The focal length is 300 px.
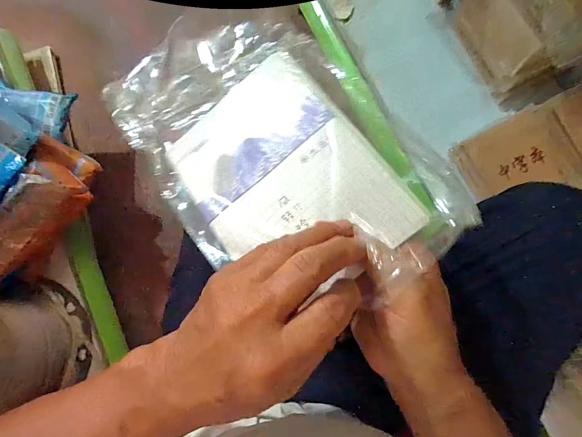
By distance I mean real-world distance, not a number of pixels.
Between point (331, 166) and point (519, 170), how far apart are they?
0.459 meters

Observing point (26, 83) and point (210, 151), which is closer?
point (210, 151)

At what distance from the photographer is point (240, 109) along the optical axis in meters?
0.269

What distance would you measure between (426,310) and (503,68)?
21.43 inches

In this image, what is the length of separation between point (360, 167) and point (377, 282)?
0.280ft

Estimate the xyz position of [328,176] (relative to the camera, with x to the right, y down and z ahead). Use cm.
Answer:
(2.9, -3.2, 22.7)

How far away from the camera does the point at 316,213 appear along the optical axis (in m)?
0.227

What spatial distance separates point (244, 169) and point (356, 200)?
9.9 cm

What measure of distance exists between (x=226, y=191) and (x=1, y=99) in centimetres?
67.7

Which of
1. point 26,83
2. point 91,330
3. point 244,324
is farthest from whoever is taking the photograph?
point 26,83

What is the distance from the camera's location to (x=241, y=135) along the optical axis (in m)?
0.263

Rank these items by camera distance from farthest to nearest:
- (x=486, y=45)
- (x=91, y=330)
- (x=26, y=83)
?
(x=26, y=83) > (x=91, y=330) > (x=486, y=45)

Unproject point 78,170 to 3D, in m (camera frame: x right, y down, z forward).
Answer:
(-0.439, -0.100, 0.612)

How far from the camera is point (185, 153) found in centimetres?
27.8

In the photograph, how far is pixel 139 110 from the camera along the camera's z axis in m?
0.294

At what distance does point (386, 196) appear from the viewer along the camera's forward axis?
21.6 centimetres

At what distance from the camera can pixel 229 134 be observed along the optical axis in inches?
10.56

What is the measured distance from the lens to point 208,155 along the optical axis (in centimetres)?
27.1

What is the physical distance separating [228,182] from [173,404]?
0.538 ft

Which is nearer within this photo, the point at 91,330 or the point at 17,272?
the point at 17,272

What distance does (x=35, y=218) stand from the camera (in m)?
0.561

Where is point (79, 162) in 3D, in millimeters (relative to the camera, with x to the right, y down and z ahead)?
(-436, -115, 610)

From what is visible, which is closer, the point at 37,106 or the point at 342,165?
the point at 342,165
